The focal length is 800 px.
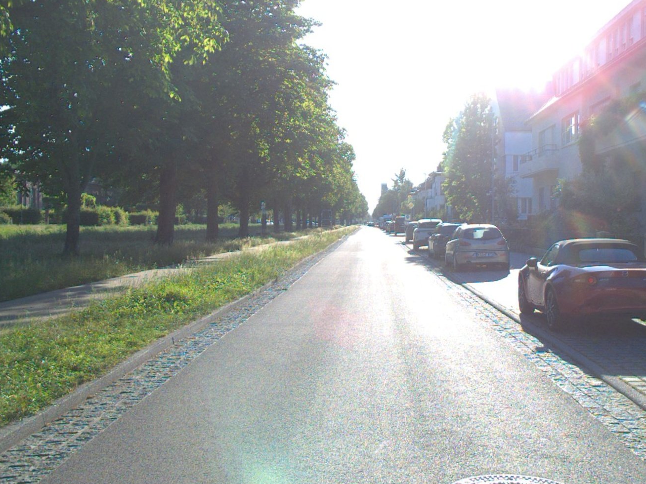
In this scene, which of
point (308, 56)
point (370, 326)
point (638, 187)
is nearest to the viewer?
point (370, 326)

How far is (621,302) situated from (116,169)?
22906mm

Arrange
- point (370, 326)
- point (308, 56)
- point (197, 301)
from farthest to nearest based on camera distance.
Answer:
point (308, 56)
point (197, 301)
point (370, 326)

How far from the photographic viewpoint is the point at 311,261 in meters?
30.2

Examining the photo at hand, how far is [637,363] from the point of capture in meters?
8.38

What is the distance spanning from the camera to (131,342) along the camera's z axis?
9.96 m

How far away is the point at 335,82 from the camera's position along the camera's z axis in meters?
30.4

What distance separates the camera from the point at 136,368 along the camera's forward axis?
8.63 m

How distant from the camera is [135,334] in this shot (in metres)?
10.6

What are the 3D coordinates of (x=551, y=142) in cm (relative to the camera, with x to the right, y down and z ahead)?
(1235, -510, 4213)

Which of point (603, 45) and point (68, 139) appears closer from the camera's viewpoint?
point (68, 139)

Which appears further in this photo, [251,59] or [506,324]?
[251,59]

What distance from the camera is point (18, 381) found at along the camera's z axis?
7505 mm

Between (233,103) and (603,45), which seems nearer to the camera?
(233,103)

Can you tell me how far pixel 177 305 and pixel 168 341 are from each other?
10.3 ft

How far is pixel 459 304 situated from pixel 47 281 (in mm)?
8155

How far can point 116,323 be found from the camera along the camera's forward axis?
1116 cm

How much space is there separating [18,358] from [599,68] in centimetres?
2737

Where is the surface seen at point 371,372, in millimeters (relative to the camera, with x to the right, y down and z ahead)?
(506, 1283, 8251)

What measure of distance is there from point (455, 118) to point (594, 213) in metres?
31.1

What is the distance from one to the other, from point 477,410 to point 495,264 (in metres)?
18.3

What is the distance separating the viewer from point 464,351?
9.41m

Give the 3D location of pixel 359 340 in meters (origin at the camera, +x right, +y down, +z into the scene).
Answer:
(0.47, 1.20, 10.20)
